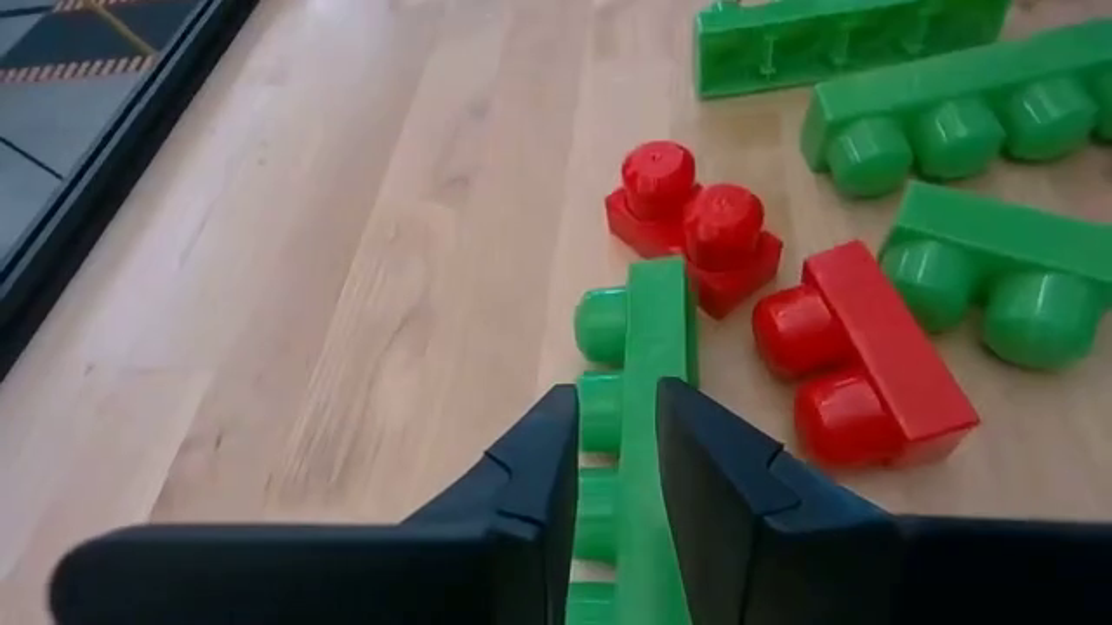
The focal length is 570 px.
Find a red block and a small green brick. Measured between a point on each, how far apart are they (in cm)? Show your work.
Red block: at (886, 414), depth ≈ 14.9 cm
Small green brick: at (998, 254), depth ≈ 16.6 cm
Difference across the image ≈ 6.2 cm
Depth difference = 16.6 - 14.9 = 1.7 cm
Straight-line distance = √(difference across the image² + depth difference²) = √(6.2² + 1.7²) = 6.4 cm
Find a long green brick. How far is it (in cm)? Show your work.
Location: (1013, 96)
Edge pixels: (949, 55), (976, 171)
Size in the image = √((976 - 949)² + (171 - 55)²) = 119 px
True size ≈ 4.5 cm
Depth = focal length × true size / size in the image = 570 × 4.5 / 119 = 21.6 cm
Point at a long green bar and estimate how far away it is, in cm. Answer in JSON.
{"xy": [635, 320], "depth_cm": 17.4}
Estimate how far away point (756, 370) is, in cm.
19.2
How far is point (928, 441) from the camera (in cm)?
14.4
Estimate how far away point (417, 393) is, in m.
0.212
